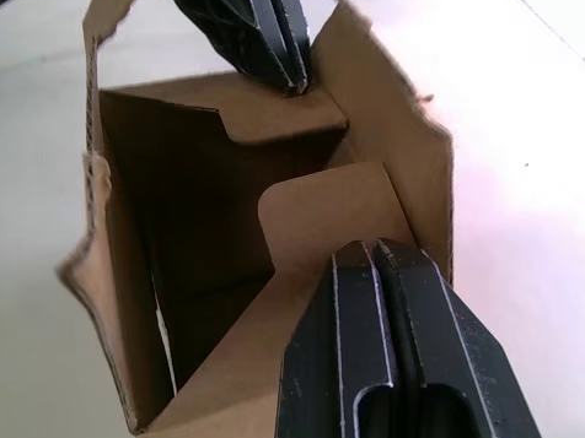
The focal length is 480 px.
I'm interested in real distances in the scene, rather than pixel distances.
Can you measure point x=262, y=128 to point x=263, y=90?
1.6 cm
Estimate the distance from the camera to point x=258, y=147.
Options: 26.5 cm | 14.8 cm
14.8 cm
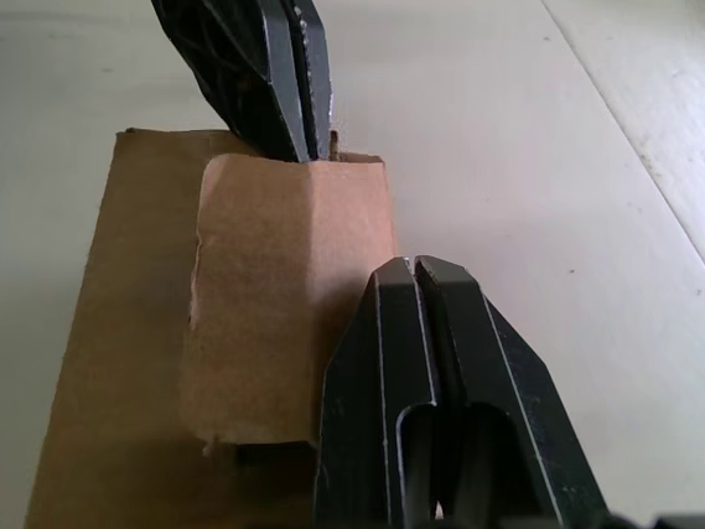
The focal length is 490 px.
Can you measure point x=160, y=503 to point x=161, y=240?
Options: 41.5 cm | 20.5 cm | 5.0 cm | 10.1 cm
5.0 cm
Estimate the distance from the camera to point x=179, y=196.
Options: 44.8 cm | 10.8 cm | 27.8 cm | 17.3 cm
10.8 cm
